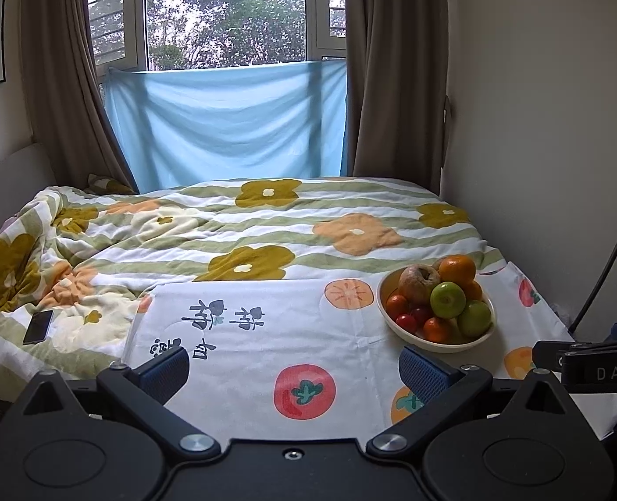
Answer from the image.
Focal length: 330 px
How far into the scene is the spot at pixel (51, 143), counting from the camera (inches)?
~50.6 inches
Which one is closer to the lens, the spot at pixel (95, 236) or the spot at pixel (210, 303), in this image?
The spot at pixel (210, 303)
Depth of the spot at pixel (399, 207) from the viewer (inches)?
~50.1 inches
Where along the depth axis is the spot at pixel (287, 319), counting from the camera (inches)?
~18.9 inches
How far into the scene is the spot at pixel (489, 339), counting from the camera (inches)?
~17.2 inches
Camera distance of the spot at pixel (366, 335) (inches)?
~17.9 inches
